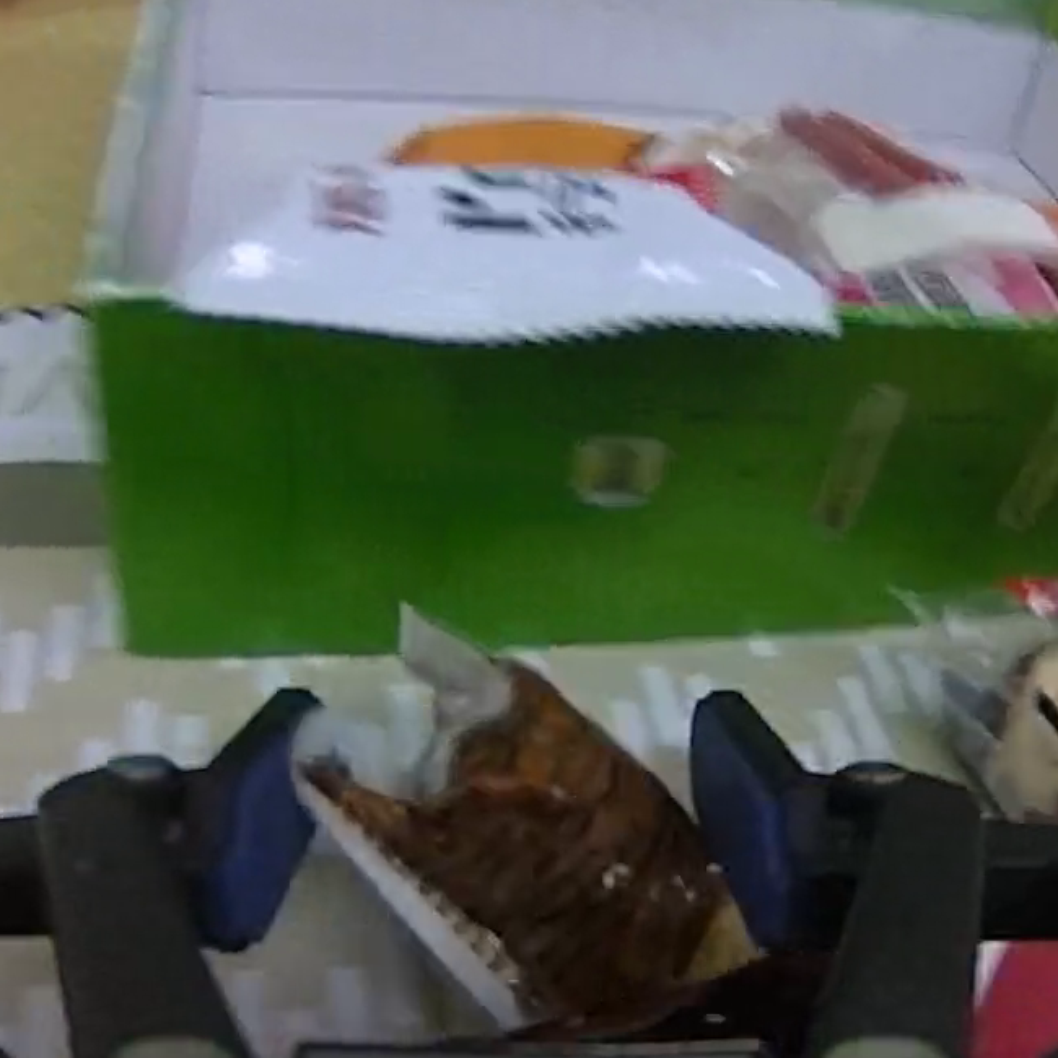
If this photo were flipped left to right, which half would the part of the green snack box seen at [295, 480] appear in, left or right?
A. left
B. right
B. right
To shove the green snack box seen at [295, 480] toward the middle of the image, which side of it do you press on, left or right?
A. right
B. left
B. left
